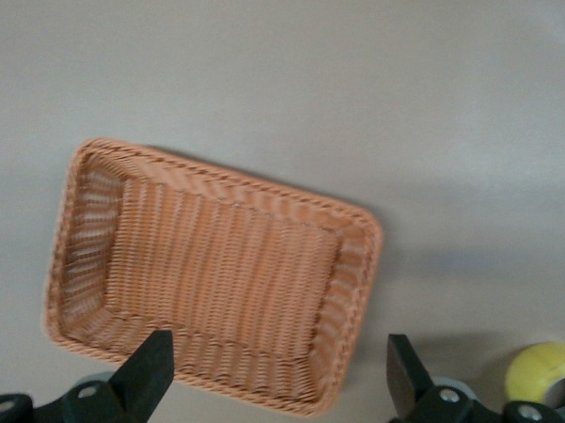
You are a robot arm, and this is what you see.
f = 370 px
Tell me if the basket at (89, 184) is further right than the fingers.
No
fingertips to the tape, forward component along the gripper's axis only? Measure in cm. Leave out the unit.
24.6
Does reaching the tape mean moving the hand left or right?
right
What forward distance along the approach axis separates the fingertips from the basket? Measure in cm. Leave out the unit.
24.8
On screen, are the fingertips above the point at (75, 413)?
Yes
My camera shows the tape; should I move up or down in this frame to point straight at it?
down
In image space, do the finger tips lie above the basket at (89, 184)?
No
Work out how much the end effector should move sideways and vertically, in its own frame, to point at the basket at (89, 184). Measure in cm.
left 23.0, then up 7.5
